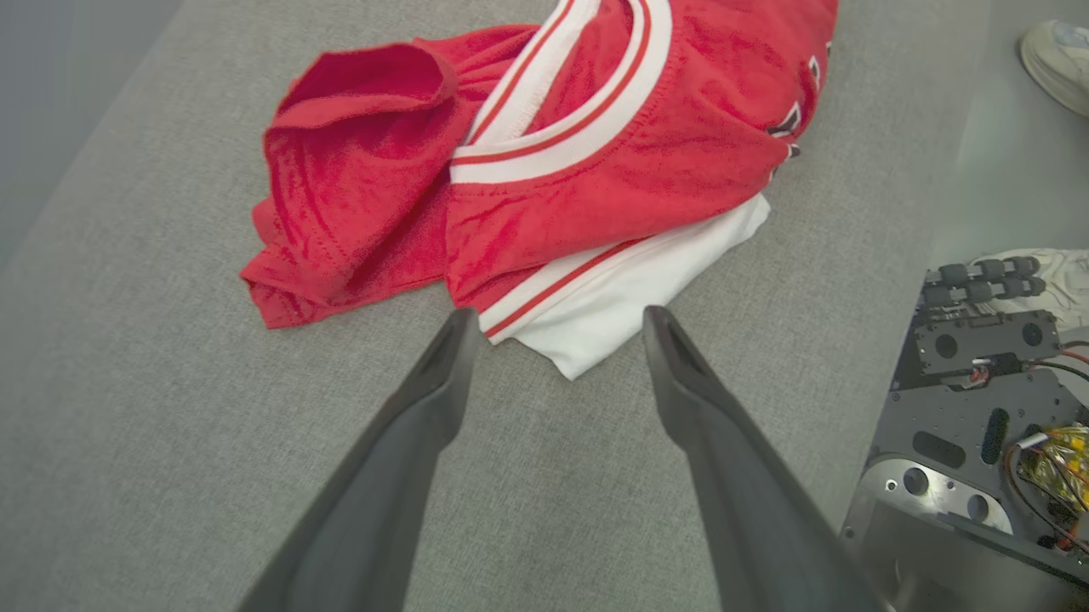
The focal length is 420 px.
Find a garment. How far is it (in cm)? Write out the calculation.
Pixel: (625, 138)
Edge pixels: (272, 188), (761, 188)
Size in pixels = 761 − 272 = 489 px
Physical size ≈ 20.2 cm
Depth = focal length × physical size ÷ size in pixels = 420 × 20.2 ÷ 489 = 17.3 cm
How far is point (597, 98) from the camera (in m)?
0.176
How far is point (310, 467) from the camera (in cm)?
18.9
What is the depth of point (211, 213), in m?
0.214
